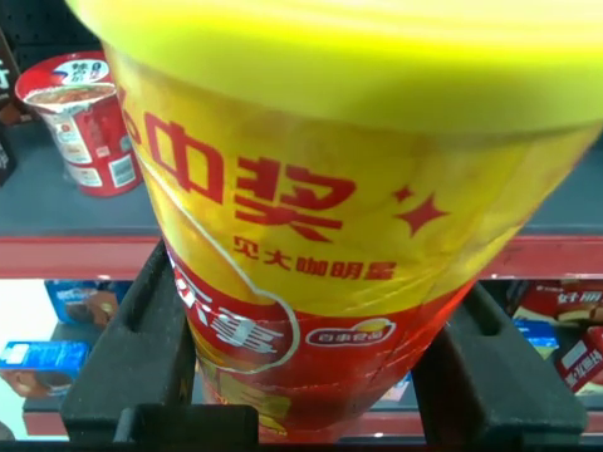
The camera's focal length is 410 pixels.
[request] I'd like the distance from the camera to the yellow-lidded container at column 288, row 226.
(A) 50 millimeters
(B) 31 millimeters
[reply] (A)
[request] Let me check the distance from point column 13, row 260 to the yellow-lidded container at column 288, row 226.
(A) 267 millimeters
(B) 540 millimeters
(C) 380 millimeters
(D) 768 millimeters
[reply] (C)
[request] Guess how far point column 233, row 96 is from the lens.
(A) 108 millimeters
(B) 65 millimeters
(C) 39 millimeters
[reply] (C)
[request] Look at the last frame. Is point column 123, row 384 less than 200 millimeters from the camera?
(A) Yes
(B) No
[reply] (A)
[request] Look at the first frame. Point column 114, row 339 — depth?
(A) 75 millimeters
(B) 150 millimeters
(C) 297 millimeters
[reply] (A)
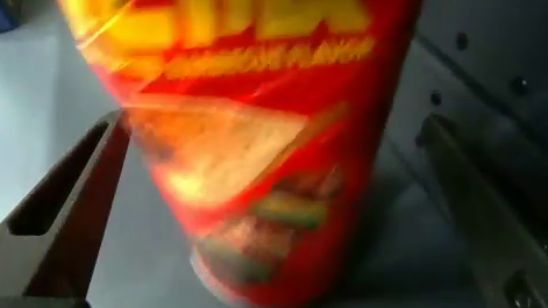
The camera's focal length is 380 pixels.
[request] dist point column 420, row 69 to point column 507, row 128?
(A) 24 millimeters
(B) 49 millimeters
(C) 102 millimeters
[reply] (B)
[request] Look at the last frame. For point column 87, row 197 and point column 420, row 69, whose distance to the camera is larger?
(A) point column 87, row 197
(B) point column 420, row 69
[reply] (B)
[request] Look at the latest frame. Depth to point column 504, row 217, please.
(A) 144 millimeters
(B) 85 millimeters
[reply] (B)
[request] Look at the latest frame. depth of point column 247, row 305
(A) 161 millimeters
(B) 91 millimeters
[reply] (A)
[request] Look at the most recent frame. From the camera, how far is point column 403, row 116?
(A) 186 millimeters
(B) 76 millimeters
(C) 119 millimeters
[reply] (A)
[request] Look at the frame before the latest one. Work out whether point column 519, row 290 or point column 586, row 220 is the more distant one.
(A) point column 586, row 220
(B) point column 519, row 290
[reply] (B)
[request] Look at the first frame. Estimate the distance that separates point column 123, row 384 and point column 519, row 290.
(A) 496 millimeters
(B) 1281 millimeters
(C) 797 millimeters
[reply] (C)
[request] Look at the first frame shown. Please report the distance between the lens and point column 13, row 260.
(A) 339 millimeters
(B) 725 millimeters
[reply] (A)
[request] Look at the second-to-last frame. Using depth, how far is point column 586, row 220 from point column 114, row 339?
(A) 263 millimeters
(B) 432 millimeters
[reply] (B)
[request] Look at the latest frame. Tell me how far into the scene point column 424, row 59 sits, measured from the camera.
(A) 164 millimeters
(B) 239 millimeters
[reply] (A)
